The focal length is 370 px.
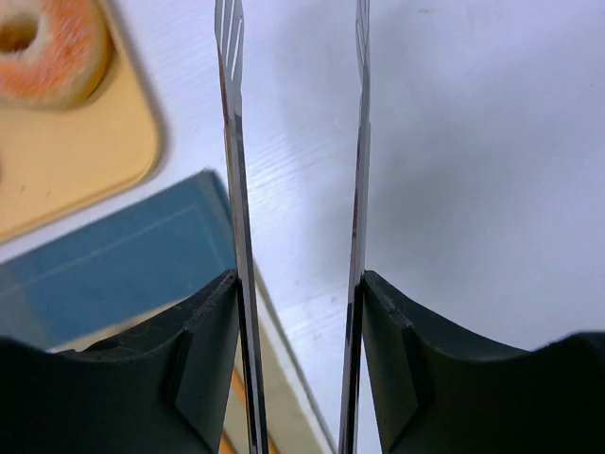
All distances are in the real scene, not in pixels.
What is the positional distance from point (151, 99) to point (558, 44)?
0.273 meters

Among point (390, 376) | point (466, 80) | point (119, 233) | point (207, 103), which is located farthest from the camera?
point (119, 233)

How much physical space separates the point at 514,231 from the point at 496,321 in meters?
0.065

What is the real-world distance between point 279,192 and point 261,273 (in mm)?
62

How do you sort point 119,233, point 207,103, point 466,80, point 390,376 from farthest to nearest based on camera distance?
point 119,233
point 207,103
point 466,80
point 390,376

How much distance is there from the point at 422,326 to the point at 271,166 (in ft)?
0.645

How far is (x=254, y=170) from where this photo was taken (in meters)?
0.266

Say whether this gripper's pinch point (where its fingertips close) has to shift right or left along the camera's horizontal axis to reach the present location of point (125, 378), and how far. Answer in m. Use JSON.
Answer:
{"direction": "left", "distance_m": 0.026}

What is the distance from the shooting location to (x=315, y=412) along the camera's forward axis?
11.26 inches

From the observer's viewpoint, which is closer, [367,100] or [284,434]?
[367,100]

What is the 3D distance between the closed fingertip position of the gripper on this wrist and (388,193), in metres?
0.132

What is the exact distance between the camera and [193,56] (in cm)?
25.9

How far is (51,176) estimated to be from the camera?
0.281m

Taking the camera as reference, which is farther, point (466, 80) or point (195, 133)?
point (195, 133)

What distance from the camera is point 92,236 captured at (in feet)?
0.940

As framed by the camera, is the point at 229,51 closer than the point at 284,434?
Yes

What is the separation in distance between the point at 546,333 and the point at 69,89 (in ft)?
1.203

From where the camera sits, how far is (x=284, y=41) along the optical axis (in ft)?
0.823

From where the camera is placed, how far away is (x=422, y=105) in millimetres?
247

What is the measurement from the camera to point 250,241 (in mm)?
275

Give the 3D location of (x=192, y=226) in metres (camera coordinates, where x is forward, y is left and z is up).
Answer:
(0.275, 0.079, -0.001)

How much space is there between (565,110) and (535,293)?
0.123 meters

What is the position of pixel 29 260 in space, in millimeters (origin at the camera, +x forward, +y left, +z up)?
(295, 216, -28)

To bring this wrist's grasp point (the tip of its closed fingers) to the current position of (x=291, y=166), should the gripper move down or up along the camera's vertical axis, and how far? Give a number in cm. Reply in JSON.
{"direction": "up", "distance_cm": 6.2}

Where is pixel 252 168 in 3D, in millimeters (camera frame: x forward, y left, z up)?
(266, 33, 40)

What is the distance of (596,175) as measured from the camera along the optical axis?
0.241 meters

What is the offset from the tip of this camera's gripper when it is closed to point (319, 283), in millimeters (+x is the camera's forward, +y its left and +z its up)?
(124, -15, -21)
